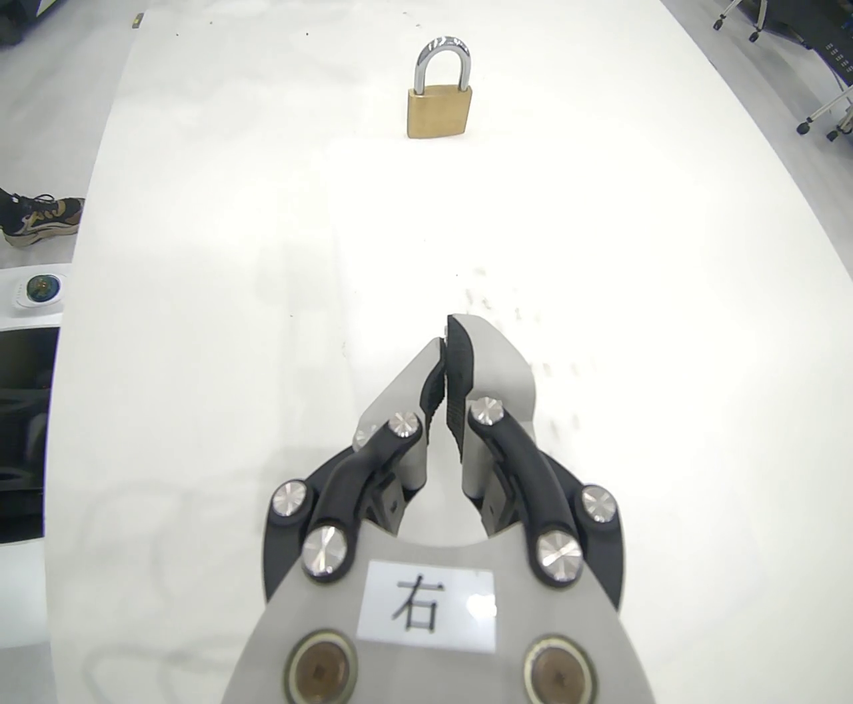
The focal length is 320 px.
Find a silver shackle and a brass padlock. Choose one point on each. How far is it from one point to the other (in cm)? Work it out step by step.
Silver shackle: at (445, 43), depth ≈ 18.8 cm
Brass padlock: at (436, 109), depth ≈ 21.9 cm
Offset in the image plane ≈ 2.2 cm
Depth offset = 21.9 − 18.8 = 3.1 cm
Straight-line distance = √(offset in the image plane² + depth offset²) = √(2.2² + 3.1²) = 3.8 cm
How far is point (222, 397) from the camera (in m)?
0.164
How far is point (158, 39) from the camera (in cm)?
25.8
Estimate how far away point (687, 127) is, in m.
0.282
